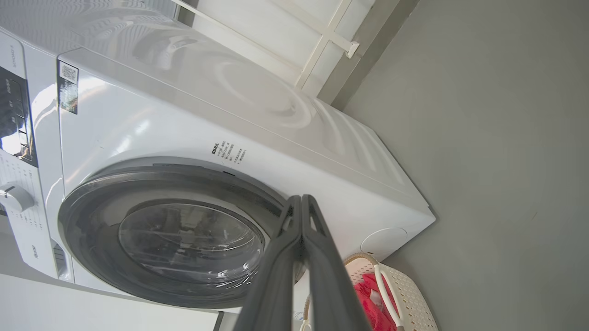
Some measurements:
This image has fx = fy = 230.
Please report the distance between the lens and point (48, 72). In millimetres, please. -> I'd estimate 272 millimetres.
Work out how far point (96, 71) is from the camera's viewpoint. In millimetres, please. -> Roughly 283 millimetres.
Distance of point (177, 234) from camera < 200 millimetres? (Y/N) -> N
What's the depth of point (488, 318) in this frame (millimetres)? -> It's about 380 millimetres away.
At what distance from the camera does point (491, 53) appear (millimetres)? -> That's 535 millimetres.
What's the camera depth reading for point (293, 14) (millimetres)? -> Approximately 1040 millimetres.
